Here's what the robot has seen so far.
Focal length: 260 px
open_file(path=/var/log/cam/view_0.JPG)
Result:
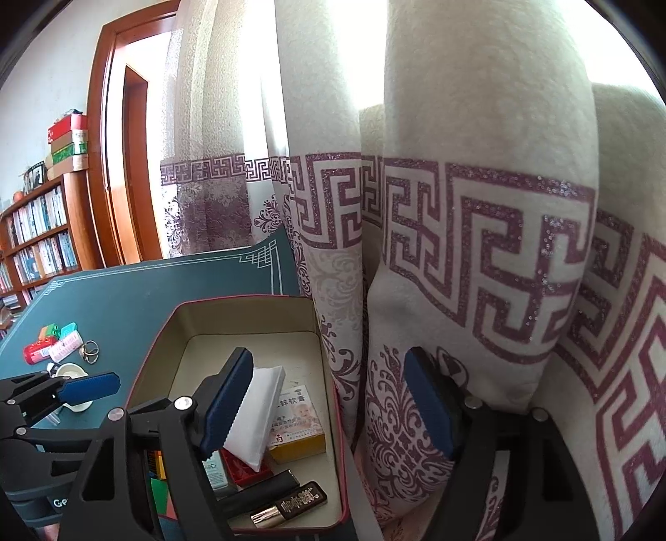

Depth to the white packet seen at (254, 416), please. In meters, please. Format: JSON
{"value_m": 0.164}

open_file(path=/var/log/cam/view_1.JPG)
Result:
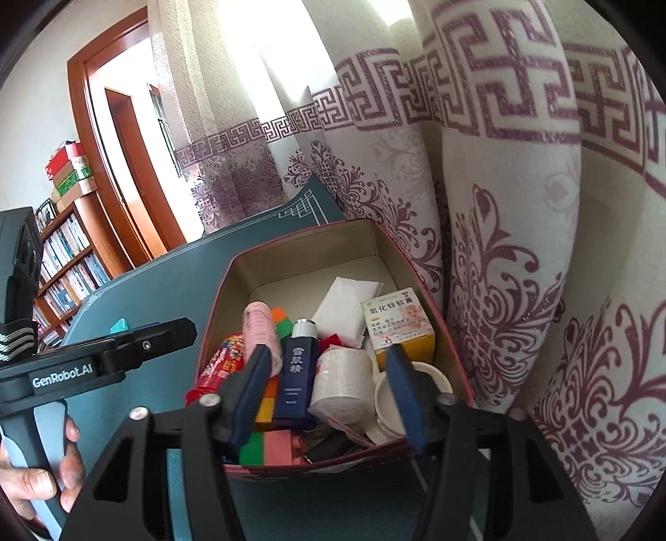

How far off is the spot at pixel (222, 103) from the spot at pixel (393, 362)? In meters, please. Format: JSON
{"value_m": 0.574}

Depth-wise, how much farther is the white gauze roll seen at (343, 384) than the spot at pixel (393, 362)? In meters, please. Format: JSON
{"value_m": 0.036}

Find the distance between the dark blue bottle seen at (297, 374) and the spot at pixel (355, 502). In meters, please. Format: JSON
{"value_m": 0.100}

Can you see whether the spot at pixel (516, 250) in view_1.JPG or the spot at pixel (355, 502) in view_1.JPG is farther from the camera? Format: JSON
{"value": "spot at pixel (355, 502) in view_1.JPG"}

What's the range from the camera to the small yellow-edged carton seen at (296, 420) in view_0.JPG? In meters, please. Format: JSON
{"value_m": 0.175}

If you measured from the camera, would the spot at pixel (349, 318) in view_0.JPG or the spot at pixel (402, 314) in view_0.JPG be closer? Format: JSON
{"value": "spot at pixel (402, 314) in view_0.JPG"}

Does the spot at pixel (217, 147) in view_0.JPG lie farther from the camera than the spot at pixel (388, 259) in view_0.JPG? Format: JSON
{"value": true}

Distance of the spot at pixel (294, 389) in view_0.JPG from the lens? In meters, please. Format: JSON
{"value_m": 0.200}

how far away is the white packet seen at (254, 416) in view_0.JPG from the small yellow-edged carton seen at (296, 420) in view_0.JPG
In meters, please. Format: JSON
{"value_m": 0.032}

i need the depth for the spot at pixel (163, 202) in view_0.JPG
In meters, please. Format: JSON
{"value_m": 0.481}

